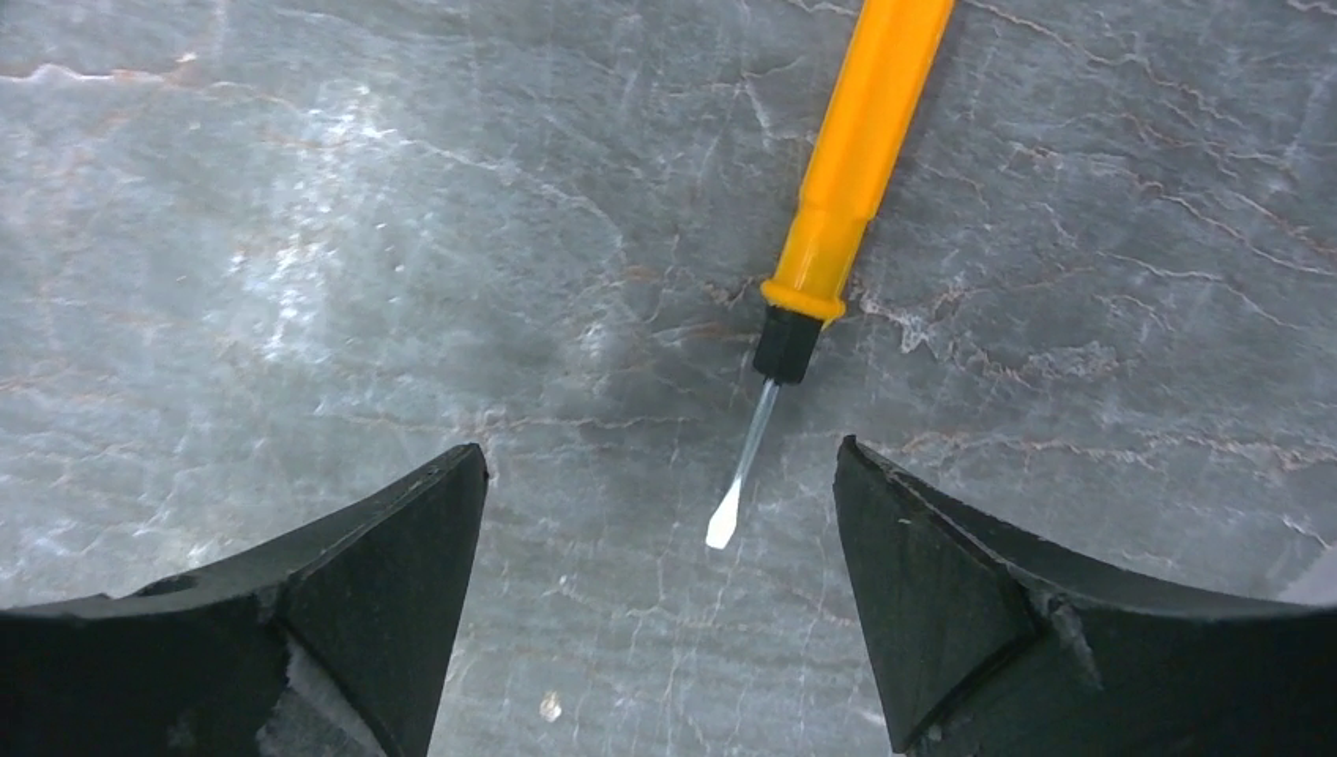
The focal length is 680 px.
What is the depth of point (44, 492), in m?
0.191
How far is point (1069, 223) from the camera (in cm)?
15.7
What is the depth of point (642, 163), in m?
0.157
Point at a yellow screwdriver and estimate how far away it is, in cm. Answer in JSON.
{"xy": [897, 30], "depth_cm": 13.2}
